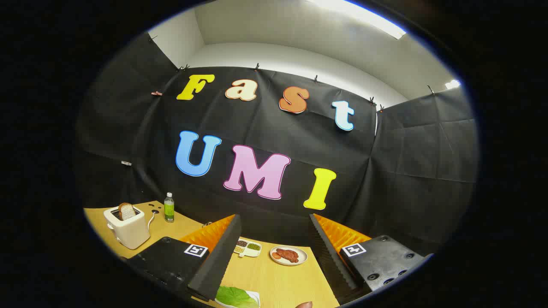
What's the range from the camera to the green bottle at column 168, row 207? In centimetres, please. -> 54.4
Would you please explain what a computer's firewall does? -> A firewall monitors network traffic and blocks connections that its rules do not allow.
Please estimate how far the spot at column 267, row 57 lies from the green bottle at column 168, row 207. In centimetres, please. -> 152.0
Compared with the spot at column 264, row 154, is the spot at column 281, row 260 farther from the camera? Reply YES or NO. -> NO
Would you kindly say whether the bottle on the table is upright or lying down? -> It is upright.
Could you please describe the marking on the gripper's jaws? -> Black and white square tags
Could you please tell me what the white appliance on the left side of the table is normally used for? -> It looks like a toaster, which is normally used for browning slices of bread.
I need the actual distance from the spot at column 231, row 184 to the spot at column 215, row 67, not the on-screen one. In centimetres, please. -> 111.6
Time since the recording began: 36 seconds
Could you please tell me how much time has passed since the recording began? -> 36 seconds have passed since the recording began.
